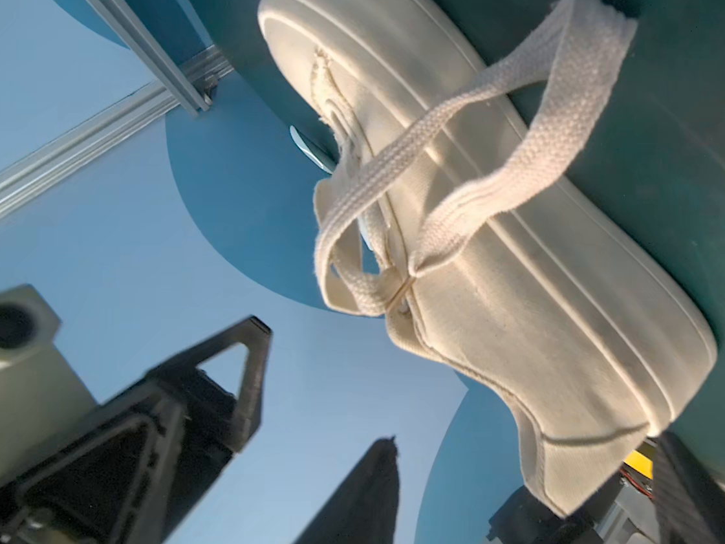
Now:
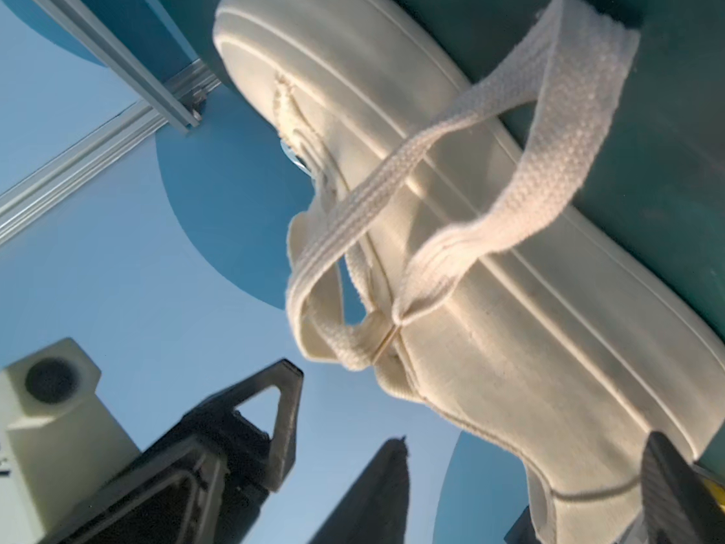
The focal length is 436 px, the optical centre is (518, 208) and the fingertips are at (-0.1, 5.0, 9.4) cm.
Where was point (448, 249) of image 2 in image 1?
[462, 207]
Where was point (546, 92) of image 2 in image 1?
[558, 65]
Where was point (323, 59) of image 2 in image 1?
[359, 37]
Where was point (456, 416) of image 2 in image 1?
[459, 362]
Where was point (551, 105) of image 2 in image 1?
[561, 76]
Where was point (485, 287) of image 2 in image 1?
[491, 247]
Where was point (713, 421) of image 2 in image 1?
[690, 384]
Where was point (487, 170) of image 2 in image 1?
[498, 144]
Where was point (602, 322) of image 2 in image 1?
[593, 285]
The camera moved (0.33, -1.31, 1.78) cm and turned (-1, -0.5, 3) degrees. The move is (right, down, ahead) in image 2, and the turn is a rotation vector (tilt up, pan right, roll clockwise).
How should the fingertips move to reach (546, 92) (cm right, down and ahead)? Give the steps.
Same point in image 1: (558, 65)
Lens distortion: small, but non-square pixels can throw off triangulation
Depth by eye ≈ 8.8 cm
Right of the camera = (x - centre x) * depth / focal length = (546 - 518) * 8.8 / 436 = 0.6 cm
Down from the camera = (y - centre y) * depth / focal length = (92 - 208) * 8.8 / 436 = -2.3 cm
From the fingertips = (right, down, depth) - fingertips = (0.6, -2.3, 8.8) - (-0.1, 5.0, 9.4) = (0.7, -7.3, -0.6) cm
Between the fingers? no
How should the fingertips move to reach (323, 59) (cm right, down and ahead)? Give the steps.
Same point in image 1: (359, 37)
Lens distortion: small, but non-square pixels can throw off triangulation
Depth by eye ≈ 14.0 cm
Right of the camera ≈ -6.3 cm
Down from the camera ≈ -4.5 cm
From the fingertips = (right, down, depth) - fingertips = (-6.3, -4.5, 14.0) - (-0.1, 5.0, 9.4) = (-6.2, -9.5, 4.6) cm
Between the fingers? no
